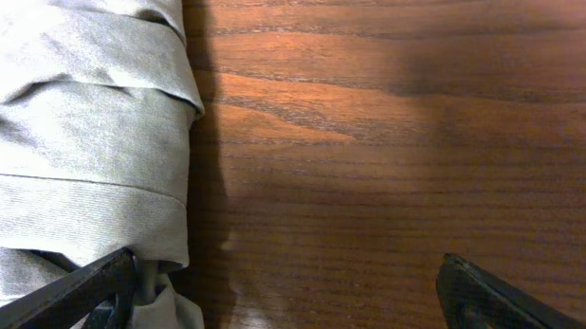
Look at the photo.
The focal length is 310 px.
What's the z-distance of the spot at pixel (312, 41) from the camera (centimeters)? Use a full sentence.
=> From the viewpoint of this photo, the spot at pixel (312, 41) is 13.7 centimeters away.
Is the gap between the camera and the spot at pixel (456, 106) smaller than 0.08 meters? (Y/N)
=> N
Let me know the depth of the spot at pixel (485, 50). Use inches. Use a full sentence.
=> The distance from the camera to the spot at pixel (485, 50) is 4.9 inches.
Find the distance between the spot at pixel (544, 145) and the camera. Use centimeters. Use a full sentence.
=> From the lens, the spot at pixel (544, 145) is about 11.2 centimeters away.
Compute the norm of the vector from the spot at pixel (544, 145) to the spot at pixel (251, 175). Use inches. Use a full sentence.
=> distance from the spot at pixel (544, 145) to the spot at pixel (251, 175) is roughly 4.3 inches
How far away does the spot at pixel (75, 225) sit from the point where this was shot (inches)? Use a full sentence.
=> The camera is separated from the spot at pixel (75, 225) by 3.8 inches.
